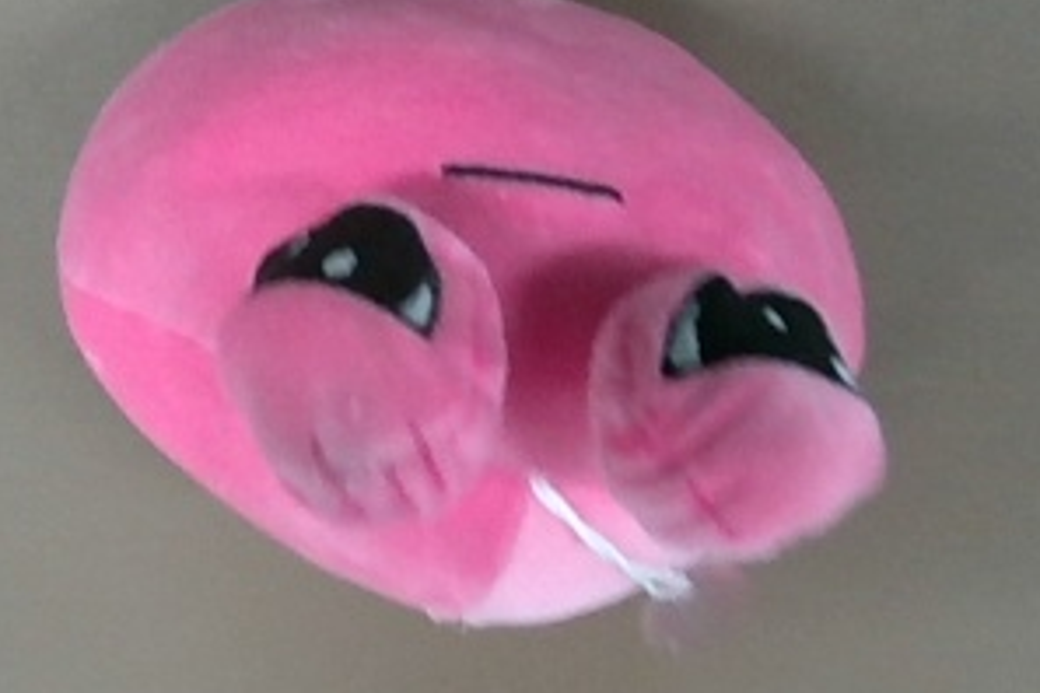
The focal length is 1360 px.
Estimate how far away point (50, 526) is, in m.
0.43
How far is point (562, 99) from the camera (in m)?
0.27
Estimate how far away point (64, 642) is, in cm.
45.2
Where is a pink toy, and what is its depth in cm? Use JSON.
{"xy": [435, 260], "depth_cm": 22.7}
